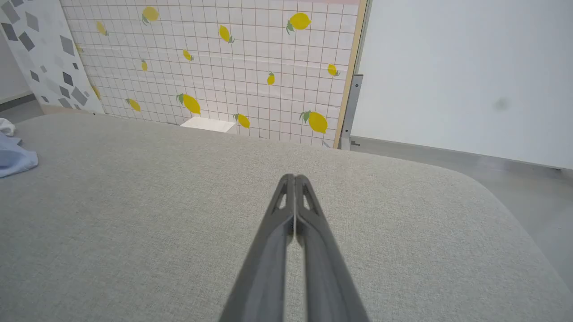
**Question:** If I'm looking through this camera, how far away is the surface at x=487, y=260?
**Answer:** 24.8 centimeters

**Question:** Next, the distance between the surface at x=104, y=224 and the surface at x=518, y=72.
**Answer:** 120.8 centimeters

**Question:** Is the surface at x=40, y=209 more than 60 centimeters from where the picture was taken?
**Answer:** no

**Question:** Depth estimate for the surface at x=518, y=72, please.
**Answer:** 74.0 centimeters

